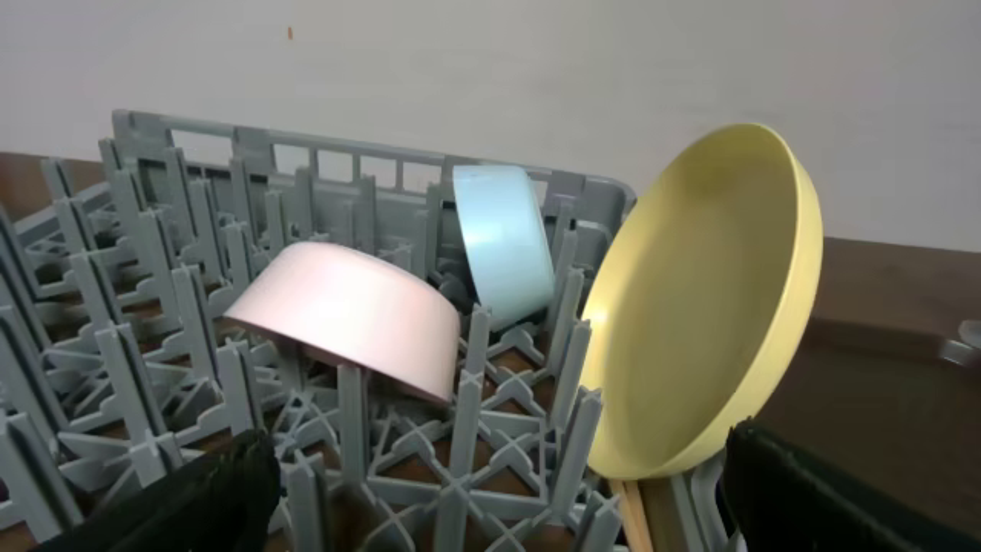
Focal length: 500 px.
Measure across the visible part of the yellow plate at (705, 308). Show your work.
Real span ~ 16.8 cm
Edges: (618, 477), (779, 136)
Span in the image = sqrt((779 - 618)**2 + (477 - 136)**2) = 377 px
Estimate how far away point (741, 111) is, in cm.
56.3
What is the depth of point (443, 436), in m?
0.293
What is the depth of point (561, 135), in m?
0.571
